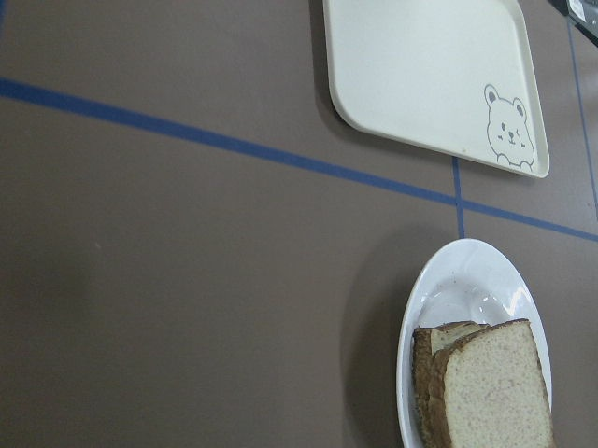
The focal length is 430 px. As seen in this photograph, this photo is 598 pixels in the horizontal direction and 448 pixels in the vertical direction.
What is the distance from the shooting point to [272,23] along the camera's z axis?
354mm

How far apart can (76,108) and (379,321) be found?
270 mm

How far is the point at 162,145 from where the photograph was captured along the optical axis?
27.8 centimetres

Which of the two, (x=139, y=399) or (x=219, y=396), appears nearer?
(x=139, y=399)

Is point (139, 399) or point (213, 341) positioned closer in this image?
point (139, 399)

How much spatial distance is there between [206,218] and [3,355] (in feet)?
0.435

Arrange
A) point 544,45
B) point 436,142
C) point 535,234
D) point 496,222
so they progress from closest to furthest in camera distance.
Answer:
point 436,142 → point 496,222 → point 535,234 → point 544,45

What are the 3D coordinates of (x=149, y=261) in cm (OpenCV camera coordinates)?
(-9.0, 2.2, 26.2)

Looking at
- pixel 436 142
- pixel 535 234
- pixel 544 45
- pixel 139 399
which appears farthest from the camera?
pixel 544 45

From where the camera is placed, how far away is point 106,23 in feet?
0.896

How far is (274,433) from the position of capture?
28.9cm

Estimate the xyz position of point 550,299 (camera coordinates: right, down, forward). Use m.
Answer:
(0.312, 0.091, 0.536)

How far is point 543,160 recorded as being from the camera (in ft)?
1.898

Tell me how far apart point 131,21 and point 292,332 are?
238 mm

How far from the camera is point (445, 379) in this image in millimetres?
309

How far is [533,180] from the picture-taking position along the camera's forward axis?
56.6 centimetres

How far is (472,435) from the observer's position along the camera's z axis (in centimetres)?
31.3

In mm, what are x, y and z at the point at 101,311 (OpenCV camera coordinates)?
(-110, 48, 242)

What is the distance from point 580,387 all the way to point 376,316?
1.189 feet

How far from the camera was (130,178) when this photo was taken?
0.862 feet

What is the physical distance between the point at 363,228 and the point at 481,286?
13.2 cm

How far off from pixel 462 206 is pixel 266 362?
28.3cm
